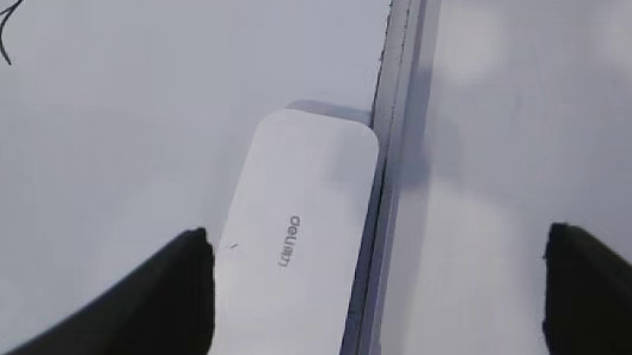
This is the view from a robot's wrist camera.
- Where does the eraser at <294, 259> sit laterally compared with the fingertips? Measure in meters. No need to be exact.
- 0.04 m left
- Find the distance between the eraser at <294, 259> and the camera. Measure in meters. No need to be exact.
- approx. 0.26 m
